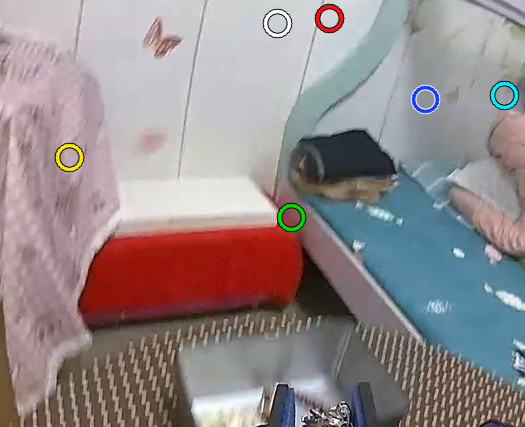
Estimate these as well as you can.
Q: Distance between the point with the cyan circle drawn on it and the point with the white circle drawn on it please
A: It comes to 1.20 m.
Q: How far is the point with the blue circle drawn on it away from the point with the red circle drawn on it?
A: Roughly 0.58 m.
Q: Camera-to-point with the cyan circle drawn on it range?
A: About 1.81 m from the camera.
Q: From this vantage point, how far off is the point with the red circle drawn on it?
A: It's about 1.43 m away.
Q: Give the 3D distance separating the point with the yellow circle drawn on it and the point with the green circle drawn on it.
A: ~0.86 m
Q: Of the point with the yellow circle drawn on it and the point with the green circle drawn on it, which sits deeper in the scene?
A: The farther one is the point with the green circle drawn on it.
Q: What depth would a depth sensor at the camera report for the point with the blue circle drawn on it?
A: 1.71 m or so.
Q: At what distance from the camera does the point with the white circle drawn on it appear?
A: Roughly 1.39 m.
